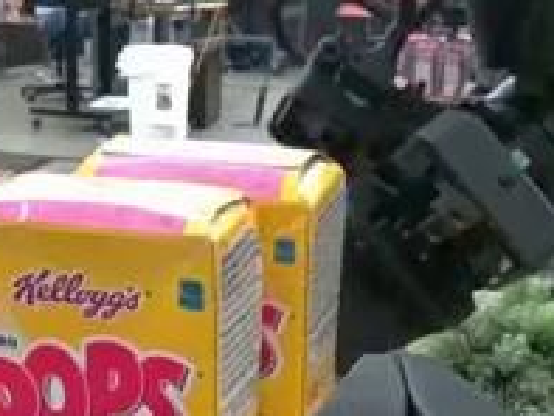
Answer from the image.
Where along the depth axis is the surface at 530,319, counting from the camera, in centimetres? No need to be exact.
Approximately 54 centimetres.
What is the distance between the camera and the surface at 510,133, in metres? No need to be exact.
Maybe 0.36 metres.
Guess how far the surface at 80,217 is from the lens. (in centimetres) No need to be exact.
Around 22 centimetres.
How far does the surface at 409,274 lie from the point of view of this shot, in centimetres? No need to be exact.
Looks like 33 centimetres.
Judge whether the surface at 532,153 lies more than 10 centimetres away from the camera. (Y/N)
Y
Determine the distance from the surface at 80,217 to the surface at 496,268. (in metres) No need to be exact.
About 0.16 metres.
